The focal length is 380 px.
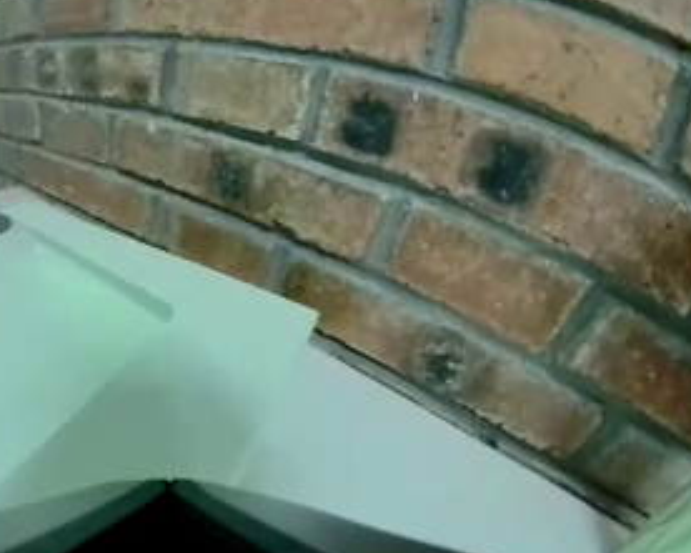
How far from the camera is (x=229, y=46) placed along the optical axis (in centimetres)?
22.4

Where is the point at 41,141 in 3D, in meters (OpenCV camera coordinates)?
(-0.318, -0.163, 0.310)

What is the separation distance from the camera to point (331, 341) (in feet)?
0.921

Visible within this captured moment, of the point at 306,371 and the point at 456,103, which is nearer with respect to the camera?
the point at 456,103

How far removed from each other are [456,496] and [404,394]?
7.9cm

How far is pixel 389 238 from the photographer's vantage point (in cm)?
24.2

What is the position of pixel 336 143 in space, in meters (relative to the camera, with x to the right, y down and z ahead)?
(-0.002, -0.079, 0.230)

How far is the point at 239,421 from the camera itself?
5.57 inches

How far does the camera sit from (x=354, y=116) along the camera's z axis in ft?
0.725

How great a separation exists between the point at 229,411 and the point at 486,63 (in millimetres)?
206

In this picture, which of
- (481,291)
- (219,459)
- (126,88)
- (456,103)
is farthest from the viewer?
(126,88)

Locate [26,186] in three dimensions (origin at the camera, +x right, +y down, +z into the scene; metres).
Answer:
(-0.381, -0.125, 0.347)

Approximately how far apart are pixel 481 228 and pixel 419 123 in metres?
0.065

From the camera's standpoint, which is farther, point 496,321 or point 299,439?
point 496,321

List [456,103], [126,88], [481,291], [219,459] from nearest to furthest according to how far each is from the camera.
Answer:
1. [219,459]
2. [456,103]
3. [481,291]
4. [126,88]

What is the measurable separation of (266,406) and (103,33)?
31.8 centimetres

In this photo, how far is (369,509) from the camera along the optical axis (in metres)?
0.192

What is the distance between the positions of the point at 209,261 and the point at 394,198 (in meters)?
0.154

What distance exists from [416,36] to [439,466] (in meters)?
0.239

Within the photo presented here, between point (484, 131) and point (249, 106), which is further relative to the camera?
point (249, 106)

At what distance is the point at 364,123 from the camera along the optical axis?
221 mm

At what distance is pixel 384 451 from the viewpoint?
8.92 inches

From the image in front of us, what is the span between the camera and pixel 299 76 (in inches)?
8.67
